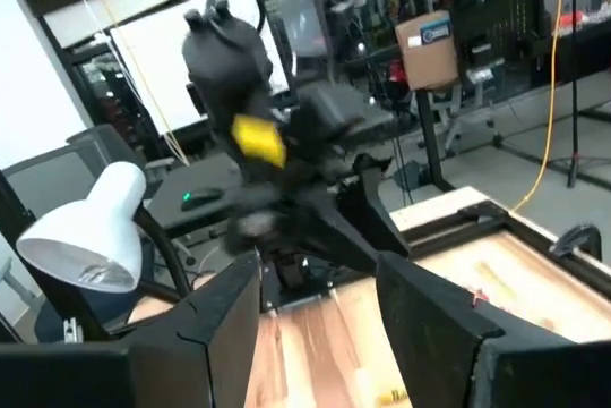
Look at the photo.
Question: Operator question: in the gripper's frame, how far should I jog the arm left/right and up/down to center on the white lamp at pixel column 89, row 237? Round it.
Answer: left: 21 centimetres / down: 11 centimetres

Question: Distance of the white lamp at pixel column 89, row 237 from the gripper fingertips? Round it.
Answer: approx. 34 centimetres

